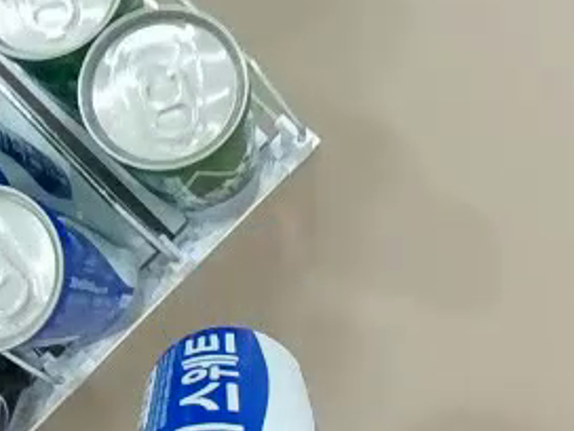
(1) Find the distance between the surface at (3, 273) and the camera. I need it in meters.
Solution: 0.219 metres
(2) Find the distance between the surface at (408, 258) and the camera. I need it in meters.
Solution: 0.364 metres
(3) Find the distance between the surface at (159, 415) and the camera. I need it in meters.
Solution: 0.170 metres
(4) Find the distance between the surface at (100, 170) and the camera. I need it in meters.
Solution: 0.362 metres
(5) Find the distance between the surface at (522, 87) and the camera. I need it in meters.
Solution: 0.376 metres
